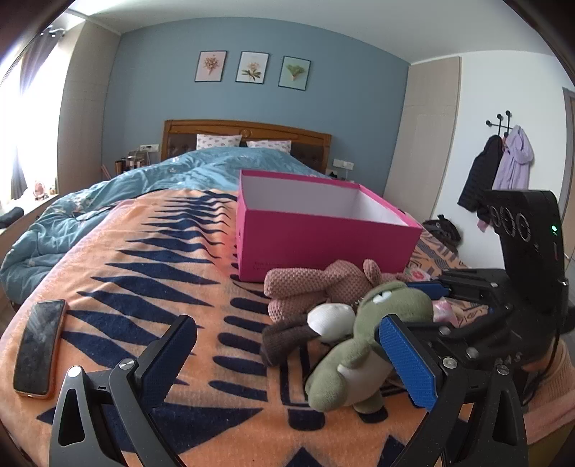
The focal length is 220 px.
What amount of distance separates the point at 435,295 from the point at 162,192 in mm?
702

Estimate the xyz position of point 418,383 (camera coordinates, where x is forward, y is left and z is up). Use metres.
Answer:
(0.060, -0.047, -0.047)

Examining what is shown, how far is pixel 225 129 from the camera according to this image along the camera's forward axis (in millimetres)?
1757

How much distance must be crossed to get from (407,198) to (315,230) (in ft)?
7.086

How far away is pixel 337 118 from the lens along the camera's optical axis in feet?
6.121

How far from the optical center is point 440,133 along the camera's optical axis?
58.21 inches

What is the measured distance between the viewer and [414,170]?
1873 millimetres

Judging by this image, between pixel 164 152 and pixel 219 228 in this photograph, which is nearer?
pixel 219 228

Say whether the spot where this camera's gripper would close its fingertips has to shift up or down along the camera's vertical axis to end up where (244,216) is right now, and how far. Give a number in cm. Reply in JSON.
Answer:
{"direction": "up", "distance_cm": 7.7}

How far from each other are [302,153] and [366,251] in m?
1.831

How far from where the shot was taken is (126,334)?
0.588 ft

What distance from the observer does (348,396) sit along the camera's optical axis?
12.8cm

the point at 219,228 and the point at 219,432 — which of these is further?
the point at 219,228

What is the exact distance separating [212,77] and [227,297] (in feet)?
7.216

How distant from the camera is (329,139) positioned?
191.6cm

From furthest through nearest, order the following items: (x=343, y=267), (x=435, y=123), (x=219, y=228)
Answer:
(x=435, y=123) → (x=219, y=228) → (x=343, y=267)

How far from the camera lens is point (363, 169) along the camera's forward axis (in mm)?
2161

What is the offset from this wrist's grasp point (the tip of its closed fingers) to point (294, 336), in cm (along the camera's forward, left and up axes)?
(5.2, -0.6, -3.7)

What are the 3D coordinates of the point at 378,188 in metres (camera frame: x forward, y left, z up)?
(2.285, -1.019, 0.731)

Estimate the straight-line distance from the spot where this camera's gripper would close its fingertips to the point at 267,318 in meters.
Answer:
0.129

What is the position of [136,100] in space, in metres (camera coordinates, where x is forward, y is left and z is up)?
(1.490, 1.594, 1.604)

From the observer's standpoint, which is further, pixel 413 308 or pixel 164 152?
pixel 164 152

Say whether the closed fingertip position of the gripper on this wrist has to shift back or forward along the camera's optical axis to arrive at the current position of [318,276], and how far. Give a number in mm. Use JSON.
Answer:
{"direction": "forward", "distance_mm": 109}

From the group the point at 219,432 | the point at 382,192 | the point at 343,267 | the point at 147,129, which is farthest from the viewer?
the point at 382,192

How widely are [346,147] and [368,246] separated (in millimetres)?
2076

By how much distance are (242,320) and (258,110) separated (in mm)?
2089

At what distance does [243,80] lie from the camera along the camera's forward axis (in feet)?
5.113
